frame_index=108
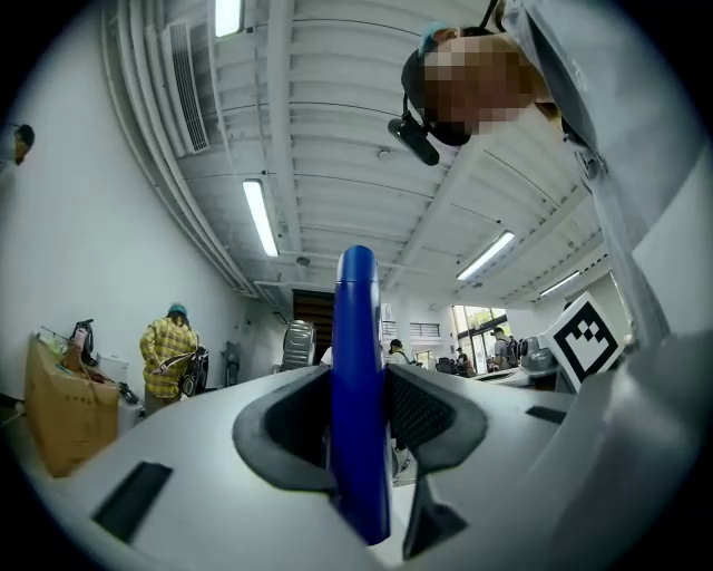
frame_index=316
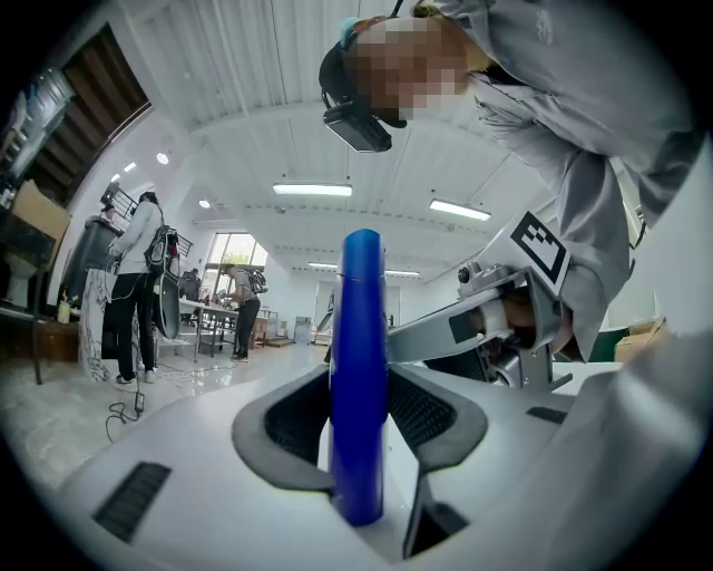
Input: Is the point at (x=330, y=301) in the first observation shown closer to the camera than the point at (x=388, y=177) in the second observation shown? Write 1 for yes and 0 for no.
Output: 0
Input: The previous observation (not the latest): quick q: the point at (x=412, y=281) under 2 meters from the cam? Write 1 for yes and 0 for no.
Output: 0
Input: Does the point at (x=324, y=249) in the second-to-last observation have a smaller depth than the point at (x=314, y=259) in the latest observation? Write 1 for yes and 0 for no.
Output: 1
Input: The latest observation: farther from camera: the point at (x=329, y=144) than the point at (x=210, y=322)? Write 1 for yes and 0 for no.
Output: 0
